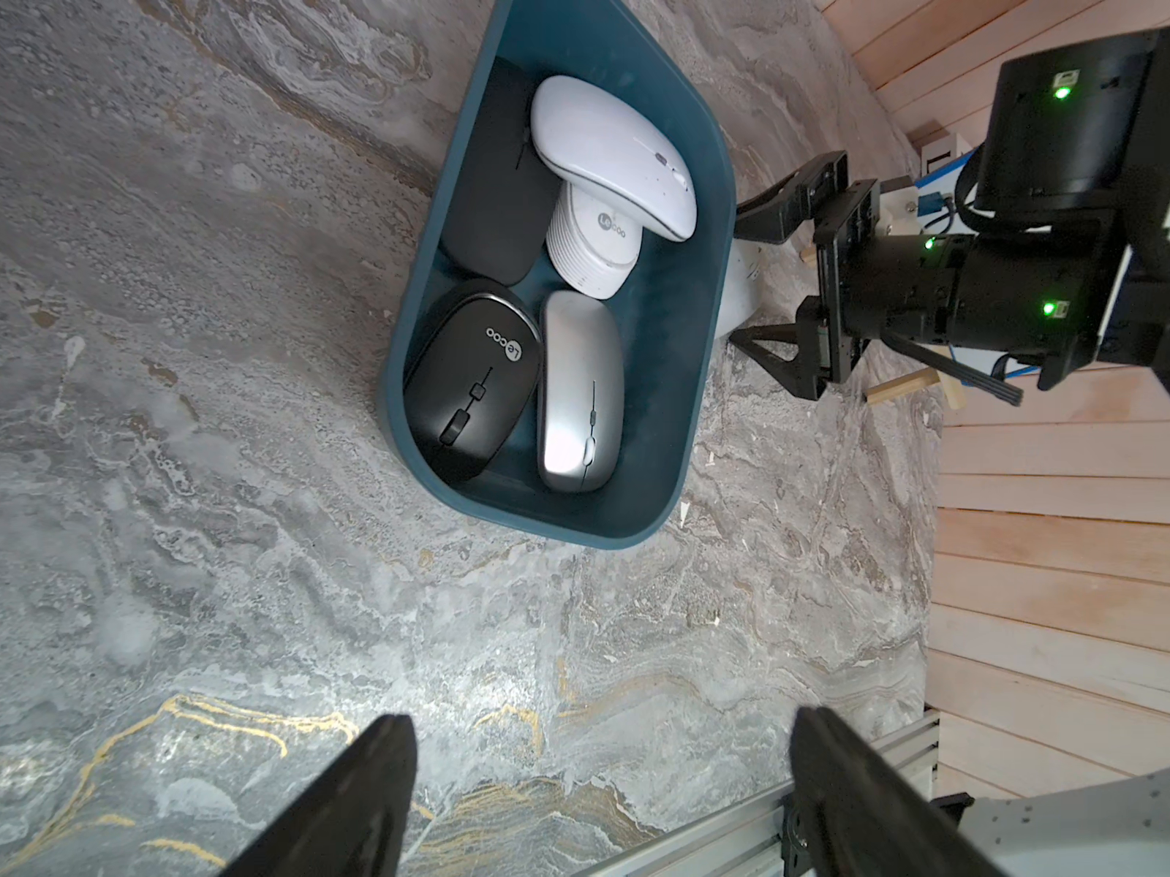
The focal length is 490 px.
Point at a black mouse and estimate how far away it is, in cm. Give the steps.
Pixel: (472, 376)
Edge pixels: (419, 355), (523, 408)
Size in the image = √((523 − 419)² + (408 − 355)²) = 117 px
True size ≈ 5.4 cm
Depth = focal length × true size ÷ size in the image = 490 × 5.4 ÷ 117 = 22.6 cm
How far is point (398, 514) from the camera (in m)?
0.239
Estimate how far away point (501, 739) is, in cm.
27.4
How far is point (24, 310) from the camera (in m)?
0.164
